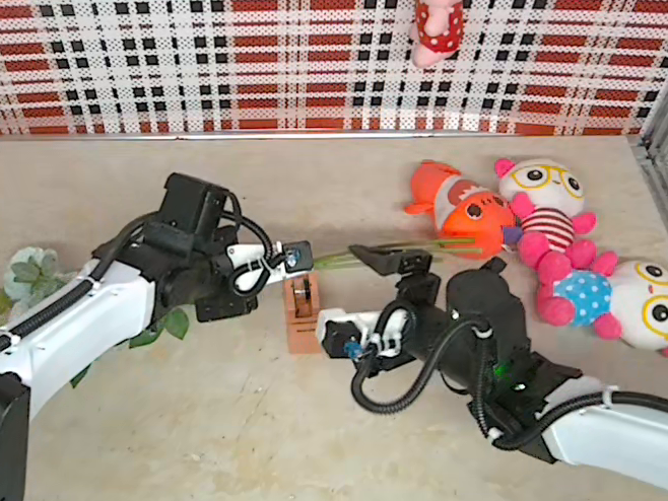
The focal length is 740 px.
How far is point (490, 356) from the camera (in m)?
0.664
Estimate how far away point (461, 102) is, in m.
1.260
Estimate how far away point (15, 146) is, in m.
1.276
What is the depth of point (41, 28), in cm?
112.0
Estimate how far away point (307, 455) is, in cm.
90.0
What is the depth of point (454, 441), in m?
0.908
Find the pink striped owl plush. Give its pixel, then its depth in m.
(547, 198), 1.063 m
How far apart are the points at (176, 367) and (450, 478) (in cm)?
36.9
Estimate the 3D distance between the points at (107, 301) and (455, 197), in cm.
59.5
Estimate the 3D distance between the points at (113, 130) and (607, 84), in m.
0.827
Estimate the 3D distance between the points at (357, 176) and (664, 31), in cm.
50.9
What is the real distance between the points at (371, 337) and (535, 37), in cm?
66.1
